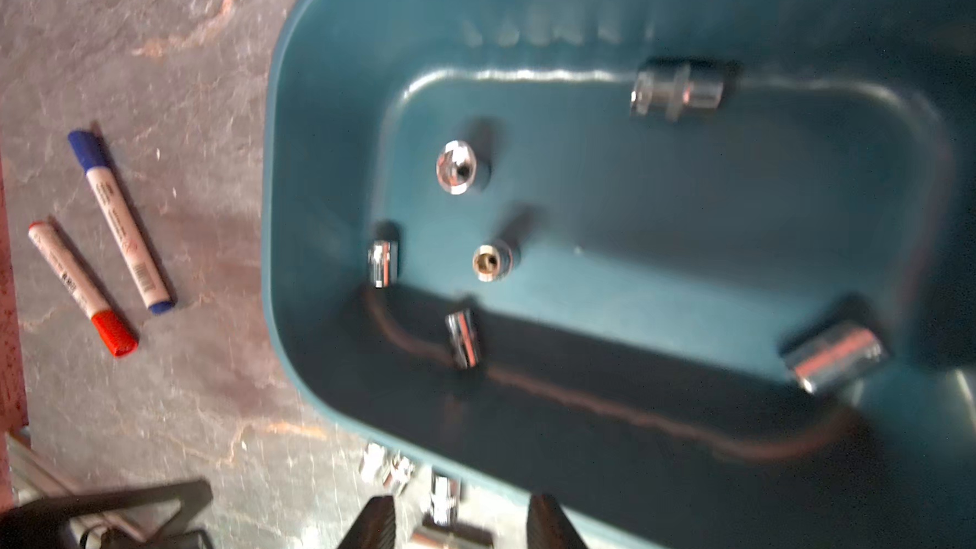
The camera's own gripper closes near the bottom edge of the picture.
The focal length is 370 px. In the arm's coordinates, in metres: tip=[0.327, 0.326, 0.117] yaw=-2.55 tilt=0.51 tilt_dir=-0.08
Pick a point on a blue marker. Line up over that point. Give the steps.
Blue marker: at (116, 218)
Where the gripper would land: (534, 391)
Offset right in the picture ≈ -0.317 m
Offset up in the picture ≈ 0.082 m
Picture right, in the arm's axes = (cos(yaw), sin(yaw)) = (cos(-2.55), sin(-2.55)) = (-0.830, -0.558)
Picture up, in the arm's axes = (-sin(yaw), cos(yaw)) = (0.558, -0.830)
Move = offset right × picture right + offset up × picture up = -0.317 × (-0.830, -0.558) + 0.082 × (0.558, -0.830) = (0.309, 0.109) m
New position = tip + move = (0.327, 0.326) + (0.309, 0.109) = (0.636, 0.435) m
Distance to move = √(0.309² + 0.109²) = 0.328 m
Lined up before moving (within 0.02 m)? 0.328 ≥ 0.02, so no
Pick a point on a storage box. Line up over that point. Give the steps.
Storage box: at (305, 127)
Where the gripper would land: (534, 391)
Offset right in the picture ≈ -0.090 m
Offset up in the picture ≈ 0.110 m
Picture right, in the arm's axes = (cos(yaw), sin(yaw)) = (cos(-2.55), sin(-2.55)) = (-0.830, -0.558)
Picture up, in the arm's axes = (-sin(yaw), cos(yaw)) = (0.558, -0.830)
Move = offset right × picture right + offset up × picture up = -0.090 × (-0.830, -0.558) + 0.110 × (0.558, -0.830) = (0.136, -0.041) m
New position = tip + move = (0.327, 0.326) + (0.136, -0.041) = (0.463, 0.285) m
Distance to move = √(0.136² + (-0.041)²) = 0.142 m
Lined up before moving (within 0.02 m)? 0.142 ≥ 0.02, so no
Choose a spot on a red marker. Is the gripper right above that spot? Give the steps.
Red marker: at (81, 287)
Where the gripper would land: (534, 391)
Offset right in the picture ≈ -0.384 m
Offset up in the picture ≈ 0.029 m
Picture right, in the arm's axes = (cos(yaw), sin(yaw)) = (cos(-2.55), sin(-2.55)) = (-0.830, -0.558)
Picture up, in the arm's axes = (-sin(yaw), cos(yaw)) = (0.558, -0.830)
Move = offset right × picture right + offset up × picture up = -0.384 × (-0.830, -0.558) + 0.029 × (0.558, -0.830) = (0.335, 0.190) m
New position = tip + move = (0.327, 0.326) + (0.335, 0.190) = (0.662, 0.516) m
Distance to move = √(0.335² + 0.190²) = 0.385 m
Lined up (within 0.02 m)? 0.385 ≥ 0.02, so no
